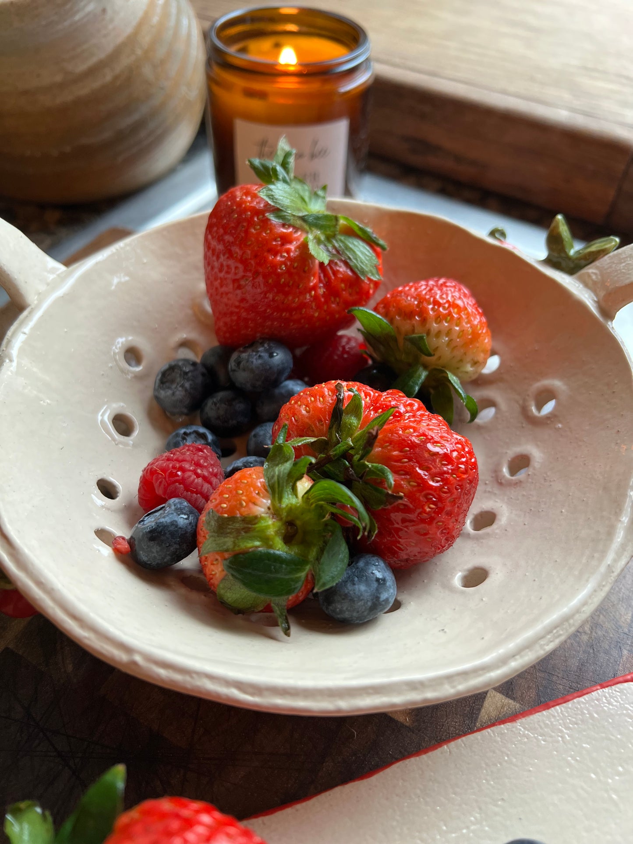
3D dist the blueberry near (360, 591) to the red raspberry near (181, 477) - 2 inches
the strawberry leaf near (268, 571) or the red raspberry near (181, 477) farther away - the red raspberry
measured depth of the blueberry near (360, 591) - 9 inches
